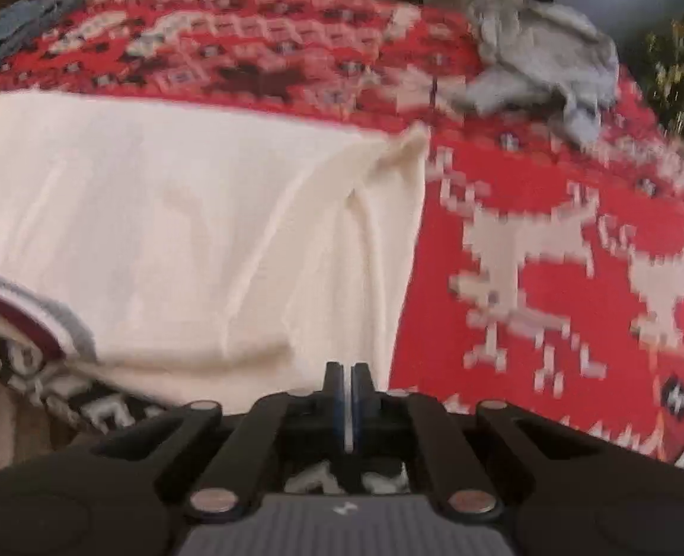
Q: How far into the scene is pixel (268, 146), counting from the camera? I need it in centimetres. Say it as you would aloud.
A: twenty-six centimetres
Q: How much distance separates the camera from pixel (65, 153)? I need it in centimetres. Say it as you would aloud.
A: twenty-five centimetres
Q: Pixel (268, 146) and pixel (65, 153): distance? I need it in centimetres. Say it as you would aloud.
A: fifteen centimetres
